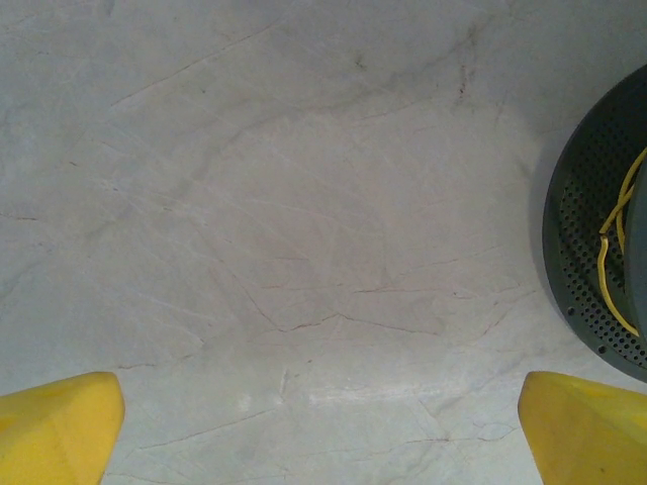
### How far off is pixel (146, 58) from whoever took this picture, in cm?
It's about 21.8cm away.

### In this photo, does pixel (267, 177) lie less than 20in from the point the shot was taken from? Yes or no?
yes

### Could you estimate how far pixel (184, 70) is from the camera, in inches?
8.6in, roughly.

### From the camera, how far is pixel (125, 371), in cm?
I'd say 24.0cm.

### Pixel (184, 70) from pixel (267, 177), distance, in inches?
About 2.9in, straight-line.

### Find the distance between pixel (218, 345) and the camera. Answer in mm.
Estimated at 237mm.

